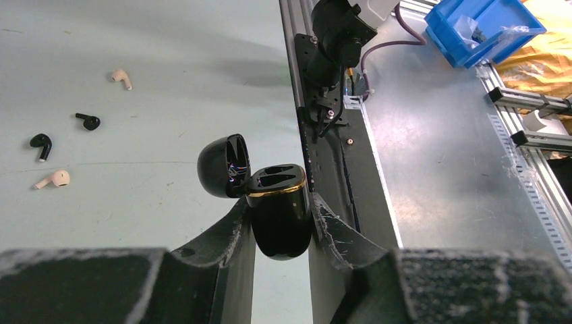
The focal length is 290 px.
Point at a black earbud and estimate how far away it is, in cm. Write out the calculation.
Location: (40, 141)
Endpoints: (36, 135), (48, 155)
Apparent size = √((48 - 36)² + (155 - 135)²) = 23 px
Physical size ≈ 2.6 cm
Distance = focal length · physical size / apparent size = 290 · 2.6 / 23 = 32.8 cm
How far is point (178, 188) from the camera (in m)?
0.354
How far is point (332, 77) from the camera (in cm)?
47.1
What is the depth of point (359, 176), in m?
0.447
